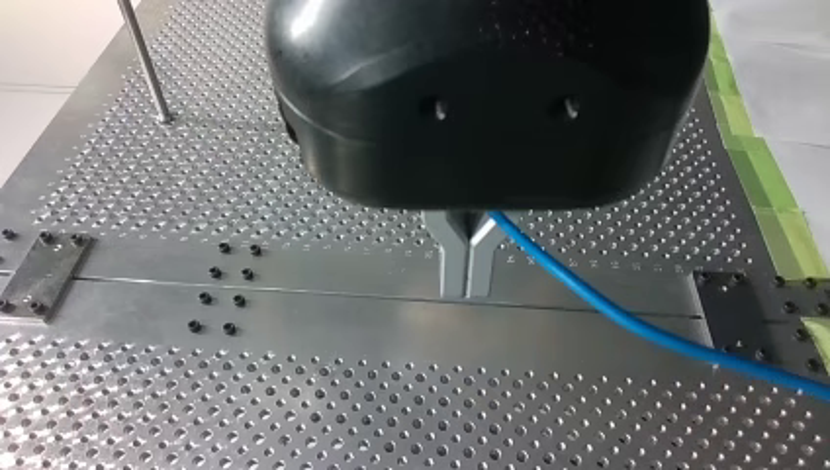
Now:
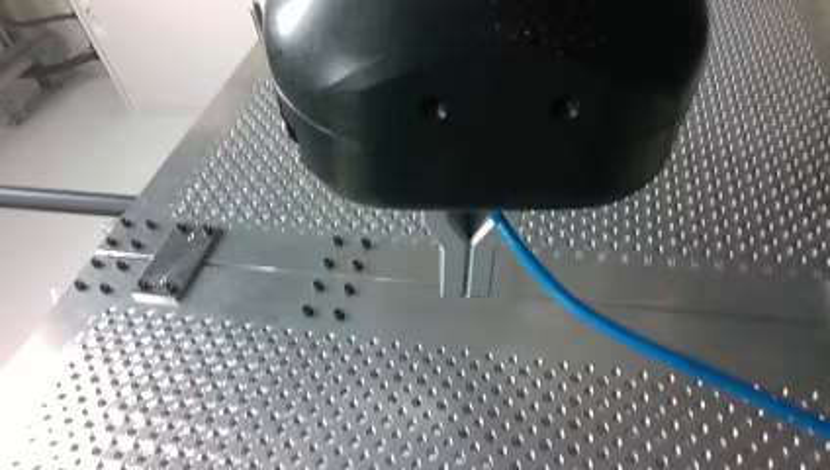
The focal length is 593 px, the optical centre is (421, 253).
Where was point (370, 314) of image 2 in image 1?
[265, 327]
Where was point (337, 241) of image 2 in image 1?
[224, 249]
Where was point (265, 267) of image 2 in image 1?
[144, 280]
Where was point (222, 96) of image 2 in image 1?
[86, 86]
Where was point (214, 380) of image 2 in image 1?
[93, 409]
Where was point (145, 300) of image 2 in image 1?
[8, 322]
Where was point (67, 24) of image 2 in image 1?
out of view
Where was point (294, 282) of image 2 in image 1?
[178, 296]
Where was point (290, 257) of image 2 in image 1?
[173, 268]
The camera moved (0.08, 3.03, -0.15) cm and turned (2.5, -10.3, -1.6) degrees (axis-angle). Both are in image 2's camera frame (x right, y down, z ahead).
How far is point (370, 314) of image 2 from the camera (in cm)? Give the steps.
Same point in image 1: (265, 327)
Lens distortion: small
Corrected for the turn = (265, 327) rotated by (-2.5, 10.3, 1.6) degrees = (372, 348)
Disparity in y = 348 - 314 = 34 px
Pixels from centre = 348 - 253 = 95 px
Depth = (focal length · move down - pixels from centre · move ahead) / disparity = (593 · 3.03 - 95 · (-0.15)) / 34 = (1796.79 - (-14.25)) / 34 = 1811.04 / 34 = 53.3 cm
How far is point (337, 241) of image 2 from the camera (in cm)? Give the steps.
Same point in image 1: (224, 249)
Lens distortion: small
Corrected for the turn = (224, 249) rotated by (-2.5, 10.3, 1.6) degrees = (337, 271)
Disparity in y = 271 - 241 = 30 px
Pixels from centre = 271 - 253 = 18 px
Depth = (focal length · move down - pixels from centre · move ahead) / disparity = (593 · 3.03 - 18 · (-0.15)) / 30 = (1796.79 - (-2.7)) / 30 = 1799.49 / 30 = 60.0 cm
